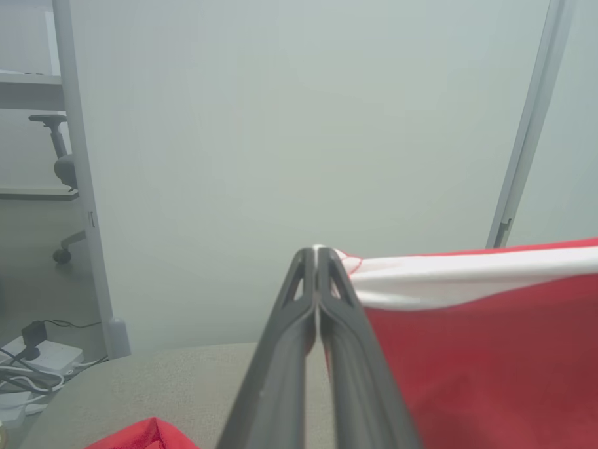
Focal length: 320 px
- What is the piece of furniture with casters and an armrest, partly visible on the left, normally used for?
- It is an office chair, used for sitting at a desk.
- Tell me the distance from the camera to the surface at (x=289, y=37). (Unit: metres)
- 0.592 m
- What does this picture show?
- A robot gripper is holding a piece of red and white fabric above a grey surface, with pale panels behind it.
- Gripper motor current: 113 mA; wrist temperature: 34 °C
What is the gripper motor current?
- 113 mA
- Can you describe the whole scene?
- Two dark gripper fingers pinch the edge of a red cloth with a white band, and another bit of red material lies on the grey surface below. Large pale panels with metal-coloured frames stand behind it. On the left, part of an office chair can be seen, along with some cables and a black plug or adapter.
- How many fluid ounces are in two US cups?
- Two US cups equal 16 US fluid ounces.
